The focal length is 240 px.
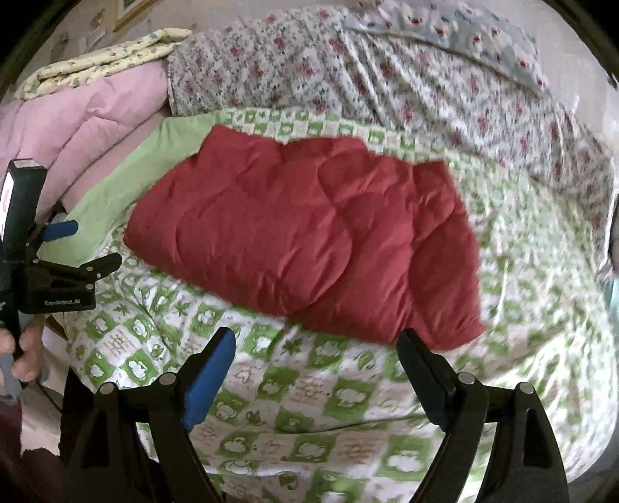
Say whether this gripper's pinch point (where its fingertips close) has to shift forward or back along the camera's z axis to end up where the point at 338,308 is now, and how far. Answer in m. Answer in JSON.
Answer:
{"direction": "forward", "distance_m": 0.078}

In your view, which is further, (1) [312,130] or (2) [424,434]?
(1) [312,130]

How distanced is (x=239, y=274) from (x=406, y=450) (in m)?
0.221

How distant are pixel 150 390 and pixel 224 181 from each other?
293 mm

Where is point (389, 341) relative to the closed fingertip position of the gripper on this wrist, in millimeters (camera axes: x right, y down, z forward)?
(69, 35, 75)

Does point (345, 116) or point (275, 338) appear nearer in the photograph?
point (275, 338)

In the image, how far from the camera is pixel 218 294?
26.6cm

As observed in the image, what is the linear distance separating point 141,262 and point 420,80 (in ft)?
2.387

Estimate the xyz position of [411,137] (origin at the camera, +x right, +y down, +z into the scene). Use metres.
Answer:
(0.245, -0.321, 0.505)

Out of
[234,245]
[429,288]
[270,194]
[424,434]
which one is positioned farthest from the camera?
[270,194]

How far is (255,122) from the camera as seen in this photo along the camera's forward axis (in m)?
0.583

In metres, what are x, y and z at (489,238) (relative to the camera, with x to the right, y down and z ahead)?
(0.307, -0.045, 0.333)

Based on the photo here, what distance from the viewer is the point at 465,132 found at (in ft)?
1.473

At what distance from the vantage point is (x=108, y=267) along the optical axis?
158mm

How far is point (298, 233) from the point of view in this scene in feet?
0.752

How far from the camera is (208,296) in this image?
29.5 centimetres

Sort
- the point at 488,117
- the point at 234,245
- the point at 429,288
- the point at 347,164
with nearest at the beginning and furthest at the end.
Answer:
the point at 429,288, the point at 234,245, the point at 347,164, the point at 488,117

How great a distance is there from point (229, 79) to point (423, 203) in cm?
66.2

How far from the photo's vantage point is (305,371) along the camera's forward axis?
232mm

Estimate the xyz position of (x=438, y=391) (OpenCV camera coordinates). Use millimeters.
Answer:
(43, 44, 65)

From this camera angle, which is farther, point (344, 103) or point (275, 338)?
point (344, 103)

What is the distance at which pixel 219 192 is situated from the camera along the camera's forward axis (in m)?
0.283

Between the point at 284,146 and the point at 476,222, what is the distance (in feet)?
1.242

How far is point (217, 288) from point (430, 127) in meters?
0.613

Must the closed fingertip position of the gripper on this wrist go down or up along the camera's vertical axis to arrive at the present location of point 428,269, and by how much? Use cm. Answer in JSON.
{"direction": "up", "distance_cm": 3.2}

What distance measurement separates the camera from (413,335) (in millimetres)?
97

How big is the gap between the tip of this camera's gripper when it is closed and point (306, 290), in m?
0.087
